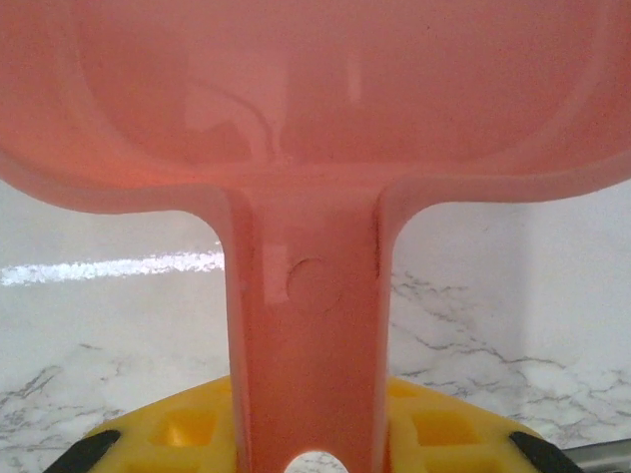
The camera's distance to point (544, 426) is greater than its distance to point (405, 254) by 6 cm.
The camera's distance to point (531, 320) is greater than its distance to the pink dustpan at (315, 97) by 7 cm.
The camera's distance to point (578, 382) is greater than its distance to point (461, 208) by 5 cm.
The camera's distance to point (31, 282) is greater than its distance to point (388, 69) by 3 cm.
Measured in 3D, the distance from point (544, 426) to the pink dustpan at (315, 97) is 21 cm.
